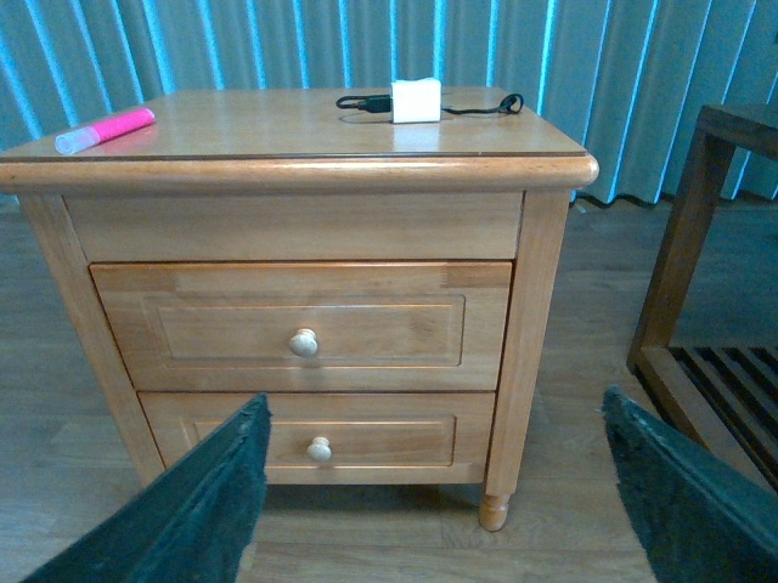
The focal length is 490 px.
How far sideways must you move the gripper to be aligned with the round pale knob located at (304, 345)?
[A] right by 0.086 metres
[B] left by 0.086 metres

[B]

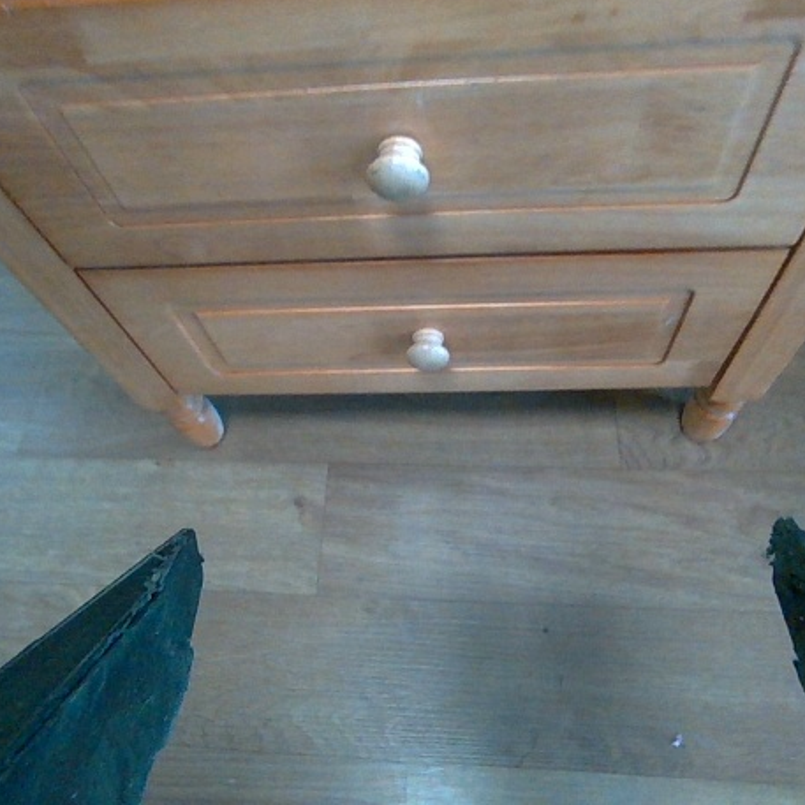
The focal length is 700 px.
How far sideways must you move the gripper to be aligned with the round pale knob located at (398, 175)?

left by 0.016 metres

